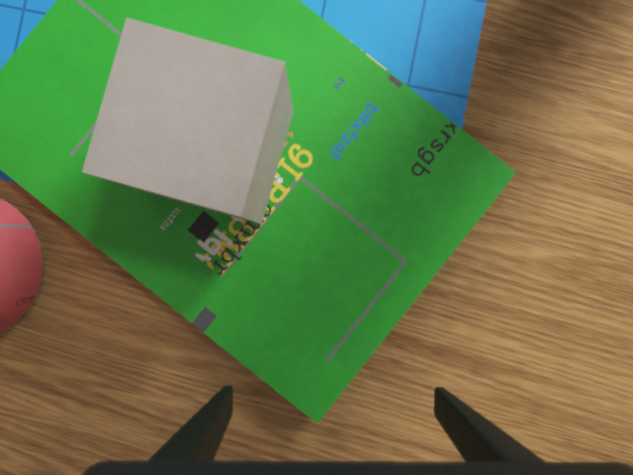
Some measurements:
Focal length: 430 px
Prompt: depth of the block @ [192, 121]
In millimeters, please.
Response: about 150 mm

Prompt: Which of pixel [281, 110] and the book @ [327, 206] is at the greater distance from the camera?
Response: the book @ [327, 206]

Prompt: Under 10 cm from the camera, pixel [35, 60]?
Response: no

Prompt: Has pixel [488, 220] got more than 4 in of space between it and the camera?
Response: yes

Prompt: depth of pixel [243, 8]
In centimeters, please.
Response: about 20.8 cm

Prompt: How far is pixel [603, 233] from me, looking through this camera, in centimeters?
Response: about 21.8 cm

